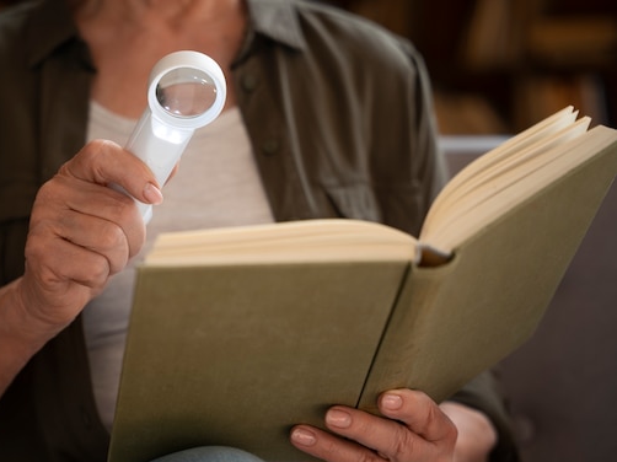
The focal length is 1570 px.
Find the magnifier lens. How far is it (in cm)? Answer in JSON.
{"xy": [186, 92], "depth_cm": 87.1}
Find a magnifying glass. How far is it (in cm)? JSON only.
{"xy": [176, 111], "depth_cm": 87.5}
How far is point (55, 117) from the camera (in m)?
1.177
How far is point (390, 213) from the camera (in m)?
1.214
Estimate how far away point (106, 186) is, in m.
0.935
